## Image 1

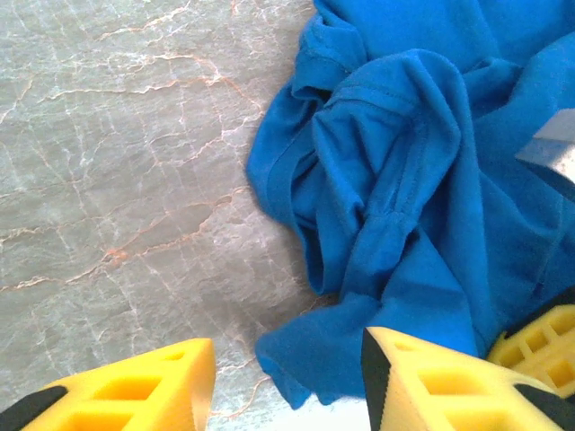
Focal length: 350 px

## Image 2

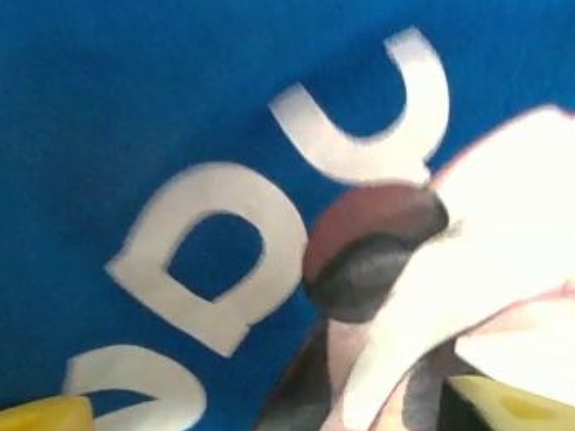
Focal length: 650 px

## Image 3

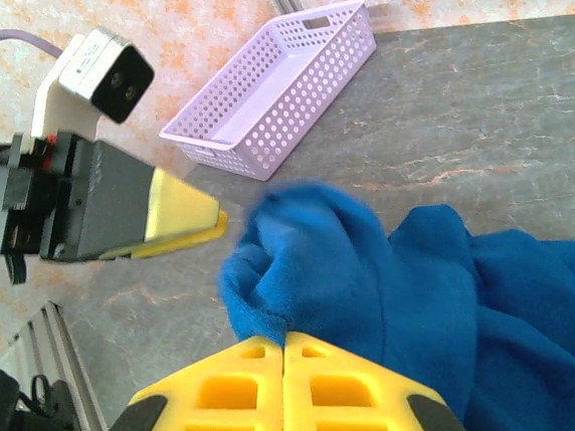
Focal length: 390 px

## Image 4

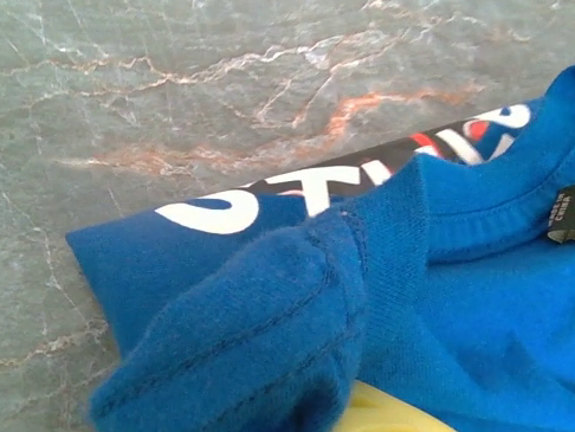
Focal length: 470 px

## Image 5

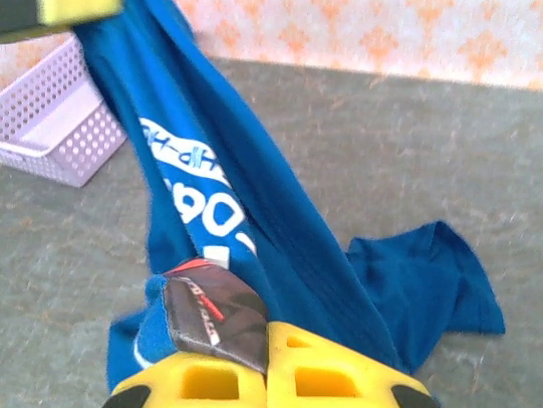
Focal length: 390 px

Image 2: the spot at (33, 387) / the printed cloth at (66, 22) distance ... 5.8 cm
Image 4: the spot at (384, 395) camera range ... 8.3 cm
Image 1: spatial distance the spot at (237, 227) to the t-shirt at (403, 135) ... 10.4 cm
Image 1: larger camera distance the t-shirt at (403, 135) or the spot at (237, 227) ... the spot at (237, 227)
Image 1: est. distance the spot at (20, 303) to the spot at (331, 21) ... 22.7 cm
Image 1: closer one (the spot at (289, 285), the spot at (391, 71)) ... the spot at (391, 71)
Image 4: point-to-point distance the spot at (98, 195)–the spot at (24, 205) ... 2.0 cm
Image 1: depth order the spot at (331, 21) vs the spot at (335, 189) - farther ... the spot at (331, 21)
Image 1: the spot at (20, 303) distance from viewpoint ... 17.6 cm
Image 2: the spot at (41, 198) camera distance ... 9.9 cm
